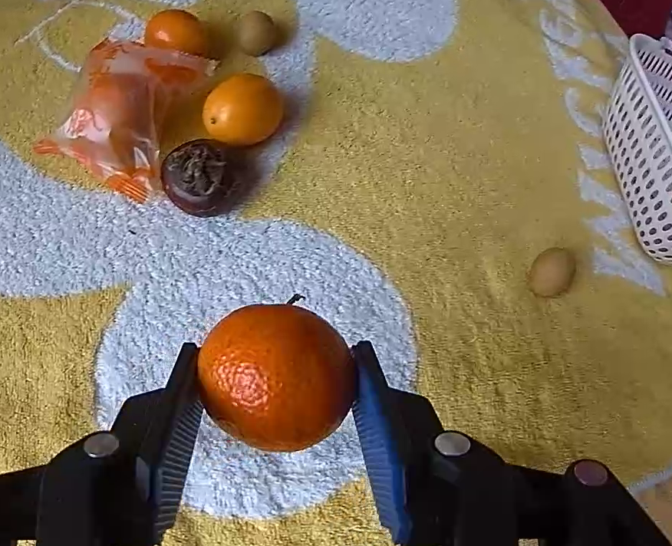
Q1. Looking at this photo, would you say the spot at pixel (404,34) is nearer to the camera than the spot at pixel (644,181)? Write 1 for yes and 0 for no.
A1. 0

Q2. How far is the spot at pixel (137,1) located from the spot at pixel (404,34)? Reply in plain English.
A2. Close to 0.193 meters.

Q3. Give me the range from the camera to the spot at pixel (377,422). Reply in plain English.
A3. Roughly 0.094 meters.

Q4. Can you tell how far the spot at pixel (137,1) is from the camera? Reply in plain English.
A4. Roughly 0.271 meters.

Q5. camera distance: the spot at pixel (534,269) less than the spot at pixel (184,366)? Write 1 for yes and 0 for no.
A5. 0

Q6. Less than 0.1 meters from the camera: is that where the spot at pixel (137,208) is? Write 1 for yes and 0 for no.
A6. 0

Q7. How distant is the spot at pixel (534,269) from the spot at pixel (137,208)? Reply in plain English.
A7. 0.215 meters or so.

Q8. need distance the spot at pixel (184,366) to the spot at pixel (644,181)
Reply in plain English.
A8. approx 0.273 meters

